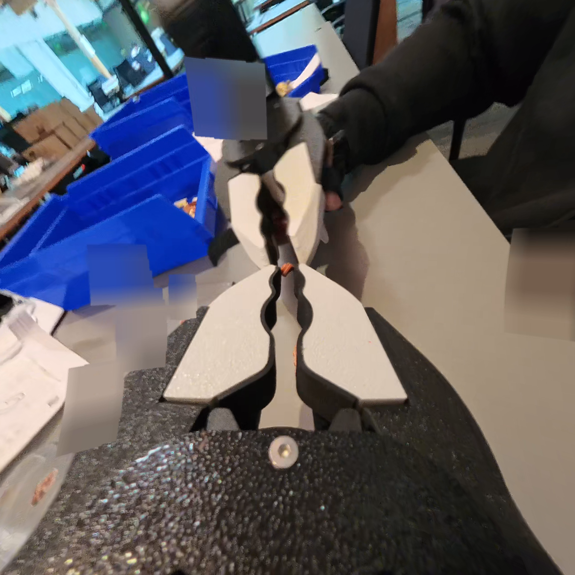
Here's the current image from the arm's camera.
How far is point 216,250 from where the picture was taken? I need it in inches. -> 9.0in.
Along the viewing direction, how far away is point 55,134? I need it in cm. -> 190.6cm.
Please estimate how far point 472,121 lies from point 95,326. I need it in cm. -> 208.4cm.
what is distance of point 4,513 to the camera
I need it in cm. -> 17.6cm.
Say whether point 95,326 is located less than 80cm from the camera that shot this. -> Yes.
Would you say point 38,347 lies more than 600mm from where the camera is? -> No.
